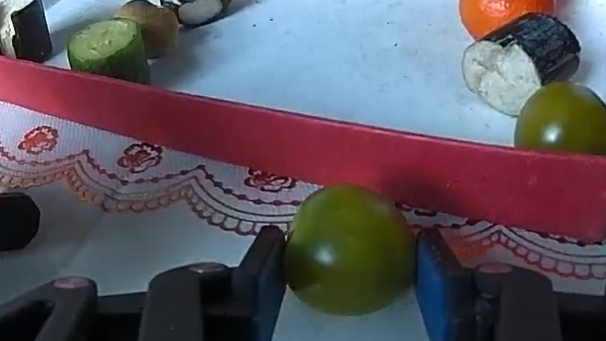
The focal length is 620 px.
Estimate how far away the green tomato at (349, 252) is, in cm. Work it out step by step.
Real size ≈ 2.9 cm
Edges: (346, 315), (353, 186)
Size in the image = √((353 - 346)² + (315 - 186)²) = 129 px
Distance = focal length · real size / size in the image = 620 · 2.9 / 129 = 13.9 cm
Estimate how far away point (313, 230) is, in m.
0.13
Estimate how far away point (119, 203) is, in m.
0.20
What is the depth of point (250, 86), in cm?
26.1
